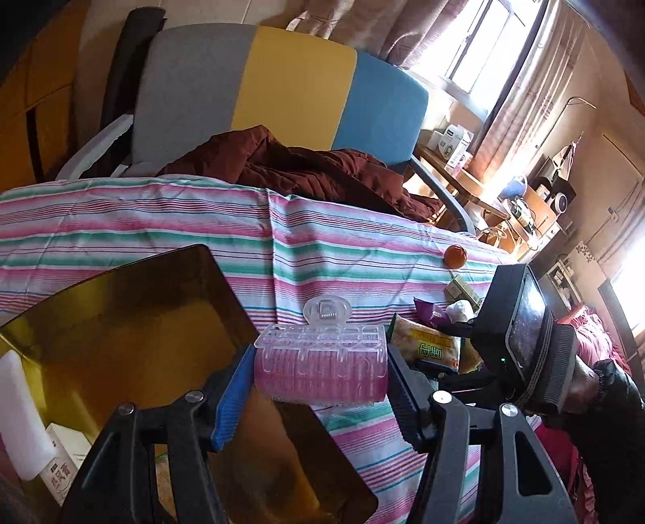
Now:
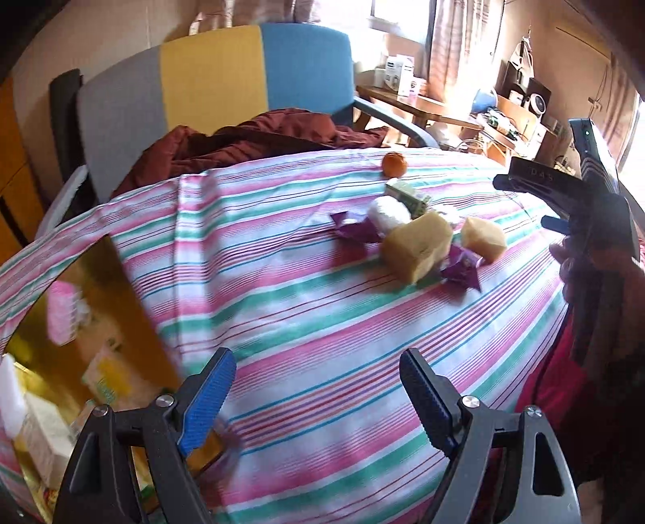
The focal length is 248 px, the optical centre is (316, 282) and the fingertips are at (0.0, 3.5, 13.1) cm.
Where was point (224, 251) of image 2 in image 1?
[326, 310]
